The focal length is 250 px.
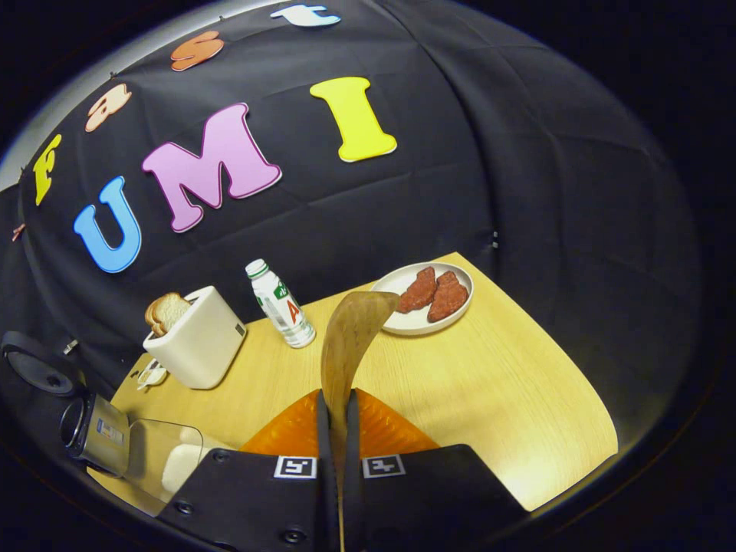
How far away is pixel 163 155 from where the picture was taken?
0.435 m

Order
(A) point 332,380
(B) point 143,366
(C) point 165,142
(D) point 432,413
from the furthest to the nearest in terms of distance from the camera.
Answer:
(B) point 143,366 > (C) point 165,142 > (D) point 432,413 > (A) point 332,380

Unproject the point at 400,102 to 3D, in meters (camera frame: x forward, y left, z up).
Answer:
(0.549, -0.118, 0.576)

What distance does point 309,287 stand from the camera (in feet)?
2.321

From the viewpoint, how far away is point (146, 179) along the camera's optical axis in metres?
0.445

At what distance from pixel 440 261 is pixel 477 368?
346 mm

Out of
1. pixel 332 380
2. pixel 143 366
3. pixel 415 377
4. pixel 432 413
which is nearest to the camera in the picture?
pixel 332 380

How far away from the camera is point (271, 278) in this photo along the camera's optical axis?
40.6 centimetres

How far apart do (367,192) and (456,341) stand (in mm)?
486

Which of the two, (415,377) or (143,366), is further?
(143,366)

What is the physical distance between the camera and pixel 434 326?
36.7cm

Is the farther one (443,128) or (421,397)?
(443,128)

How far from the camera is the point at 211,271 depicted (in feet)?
2.021

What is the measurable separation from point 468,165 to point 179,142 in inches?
34.28

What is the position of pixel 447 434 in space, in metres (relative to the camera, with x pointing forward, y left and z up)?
(0.218, -0.099, -0.203)

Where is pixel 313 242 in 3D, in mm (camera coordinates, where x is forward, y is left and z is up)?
(658, 148, 104)

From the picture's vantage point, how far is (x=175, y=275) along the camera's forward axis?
588mm

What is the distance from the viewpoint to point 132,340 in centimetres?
57.1

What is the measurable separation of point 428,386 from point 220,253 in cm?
63.2

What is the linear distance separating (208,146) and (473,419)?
2.758 feet

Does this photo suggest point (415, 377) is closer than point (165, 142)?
Yes

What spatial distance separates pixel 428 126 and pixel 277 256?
0.628 m

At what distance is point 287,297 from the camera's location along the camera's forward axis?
425 mm
